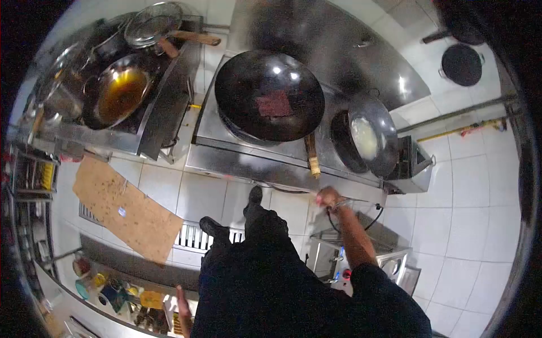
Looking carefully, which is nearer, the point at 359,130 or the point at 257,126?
the point at 257,126

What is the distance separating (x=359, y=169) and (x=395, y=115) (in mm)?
671

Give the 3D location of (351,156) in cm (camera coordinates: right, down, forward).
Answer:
(50.1, -15.8, 94.9)

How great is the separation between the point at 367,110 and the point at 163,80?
1176mm

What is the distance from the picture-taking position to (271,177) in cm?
79.7

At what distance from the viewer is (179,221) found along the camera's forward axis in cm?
141.5

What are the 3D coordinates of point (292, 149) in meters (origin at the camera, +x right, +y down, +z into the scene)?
(0.124, -0.168, 0.853)

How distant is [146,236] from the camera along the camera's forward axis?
1288mm

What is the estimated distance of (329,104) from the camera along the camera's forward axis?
0.905 m

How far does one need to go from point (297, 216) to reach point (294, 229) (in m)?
0.142

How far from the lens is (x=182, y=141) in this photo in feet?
4.716

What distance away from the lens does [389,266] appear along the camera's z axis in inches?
34.69

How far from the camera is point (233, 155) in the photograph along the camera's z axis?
2.463 ft

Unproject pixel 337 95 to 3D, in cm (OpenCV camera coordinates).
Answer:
(43.3, -54.4, 91.3)

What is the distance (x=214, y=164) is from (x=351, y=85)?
3.200ft

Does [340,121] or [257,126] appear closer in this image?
[257,126]

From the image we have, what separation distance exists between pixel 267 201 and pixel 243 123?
957mm

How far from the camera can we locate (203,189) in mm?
1445

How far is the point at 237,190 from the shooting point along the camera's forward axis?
4.870 feet

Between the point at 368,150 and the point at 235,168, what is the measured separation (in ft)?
2.643
